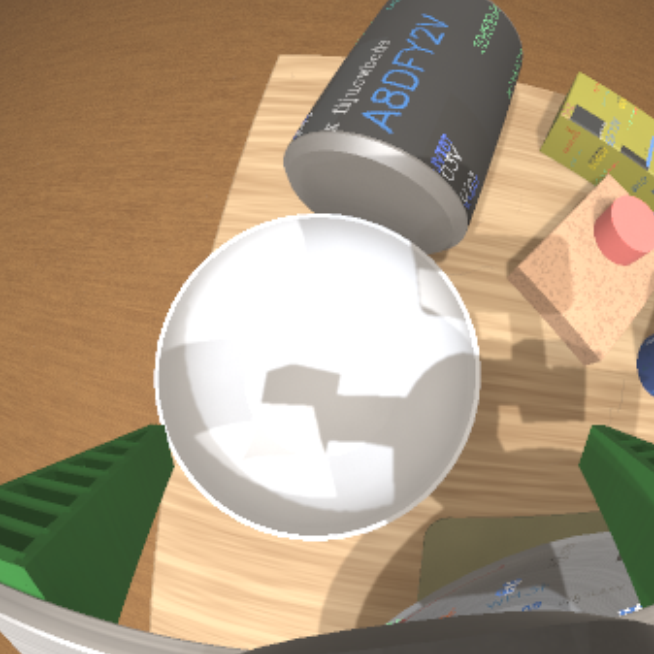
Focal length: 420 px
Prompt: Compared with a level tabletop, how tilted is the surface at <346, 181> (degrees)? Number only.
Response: 90

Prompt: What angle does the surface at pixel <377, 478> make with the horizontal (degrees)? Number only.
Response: 39

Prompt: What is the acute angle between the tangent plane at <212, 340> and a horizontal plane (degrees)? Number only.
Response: 40

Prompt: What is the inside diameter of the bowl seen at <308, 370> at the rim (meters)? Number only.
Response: 0.113

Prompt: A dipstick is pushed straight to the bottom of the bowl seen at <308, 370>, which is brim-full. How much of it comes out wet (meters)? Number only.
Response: 0.032

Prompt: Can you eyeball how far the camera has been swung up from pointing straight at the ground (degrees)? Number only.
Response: 14

